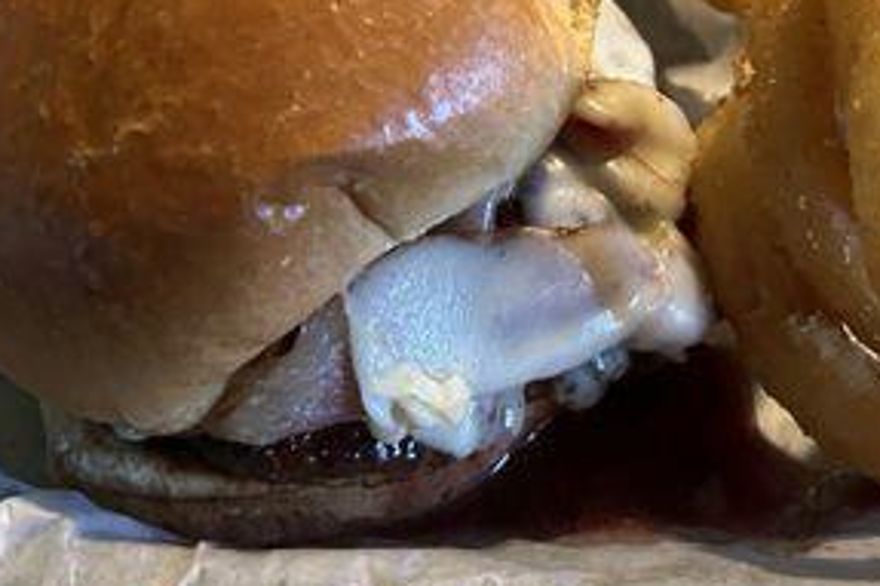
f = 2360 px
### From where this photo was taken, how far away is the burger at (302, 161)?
About 30.4 centimetres.

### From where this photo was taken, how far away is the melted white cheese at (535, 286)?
About 33.0 centimetres.

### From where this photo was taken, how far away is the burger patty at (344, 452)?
About 33.1 centimetres.

